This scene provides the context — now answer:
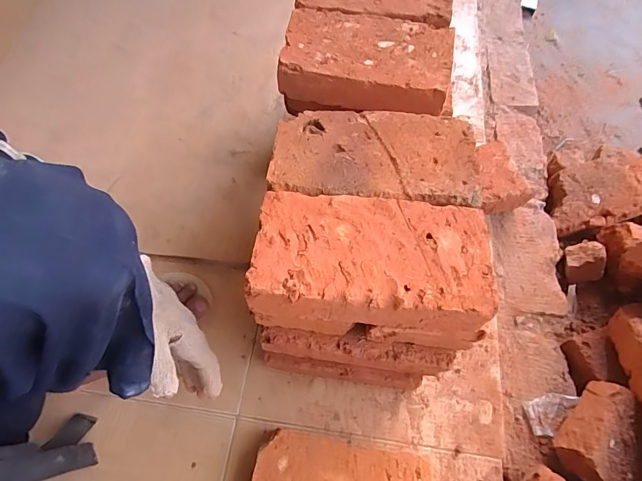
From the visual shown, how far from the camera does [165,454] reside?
0.489 m

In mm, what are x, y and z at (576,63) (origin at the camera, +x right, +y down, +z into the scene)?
(561, -390, 864)

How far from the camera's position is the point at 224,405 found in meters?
0.509

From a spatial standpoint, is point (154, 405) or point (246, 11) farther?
point (246, 11)

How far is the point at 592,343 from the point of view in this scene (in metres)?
0.537

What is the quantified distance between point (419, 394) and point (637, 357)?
25.6cm

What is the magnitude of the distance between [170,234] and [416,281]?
431 mm

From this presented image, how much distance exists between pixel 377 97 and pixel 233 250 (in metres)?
0.307

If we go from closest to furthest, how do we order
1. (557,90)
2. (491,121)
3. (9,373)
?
(9,373) → (491,121) → (557,90)

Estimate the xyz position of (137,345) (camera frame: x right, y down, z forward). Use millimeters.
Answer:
(-152, 87, 326)

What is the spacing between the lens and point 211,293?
1.876ft

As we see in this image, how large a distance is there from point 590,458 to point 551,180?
1.394 feet

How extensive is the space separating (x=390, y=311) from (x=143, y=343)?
20.3 centimetres

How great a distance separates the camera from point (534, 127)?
72.3 cm

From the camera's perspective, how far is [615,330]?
0.508 m

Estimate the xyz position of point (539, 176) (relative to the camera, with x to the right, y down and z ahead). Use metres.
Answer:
(0.372, -0.110, 0.668)

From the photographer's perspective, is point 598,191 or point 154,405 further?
point 598,191

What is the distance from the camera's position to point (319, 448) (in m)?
0.438

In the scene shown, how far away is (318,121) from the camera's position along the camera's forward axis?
1.300 feet

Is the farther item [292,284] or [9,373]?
[292,284]

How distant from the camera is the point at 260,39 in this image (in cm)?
79.3

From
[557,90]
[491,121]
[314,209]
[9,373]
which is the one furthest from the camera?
[557,90]

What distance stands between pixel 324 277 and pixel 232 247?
0.322 m
